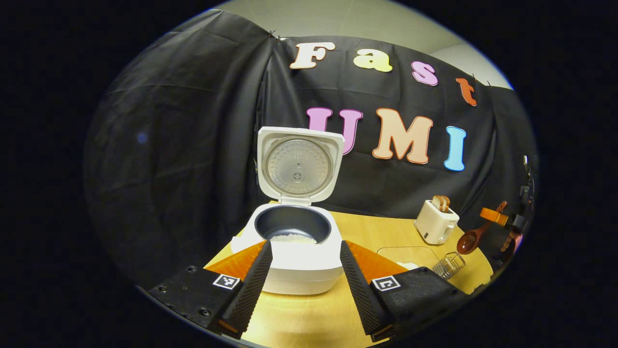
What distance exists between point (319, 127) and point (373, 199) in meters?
0.525

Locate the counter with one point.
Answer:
(299, 314)

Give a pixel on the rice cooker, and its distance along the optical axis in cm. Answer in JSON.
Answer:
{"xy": [294, 251], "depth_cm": 21.5}

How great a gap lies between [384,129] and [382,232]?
21.59 inches

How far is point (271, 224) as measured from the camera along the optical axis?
0.414m

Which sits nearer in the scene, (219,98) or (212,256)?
(219,98)

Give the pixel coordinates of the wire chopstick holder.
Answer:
(449, 265)

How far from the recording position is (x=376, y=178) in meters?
0.747

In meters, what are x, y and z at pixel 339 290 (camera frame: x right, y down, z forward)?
(0.075, 0.322, 0.280)

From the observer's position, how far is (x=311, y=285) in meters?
0.207

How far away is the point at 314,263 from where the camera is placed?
0.194 metres

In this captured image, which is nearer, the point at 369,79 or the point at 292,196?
the point at 292,196

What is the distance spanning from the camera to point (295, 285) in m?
0.204

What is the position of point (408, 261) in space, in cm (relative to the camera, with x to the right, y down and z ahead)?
(34.7, 33.5, 37.7)

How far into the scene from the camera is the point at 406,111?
602 mm

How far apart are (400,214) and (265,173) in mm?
772

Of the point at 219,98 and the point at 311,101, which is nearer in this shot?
the point at 219,98

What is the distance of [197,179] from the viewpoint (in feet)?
1.754

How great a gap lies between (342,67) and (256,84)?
47.7cm

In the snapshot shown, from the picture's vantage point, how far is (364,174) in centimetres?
76.0
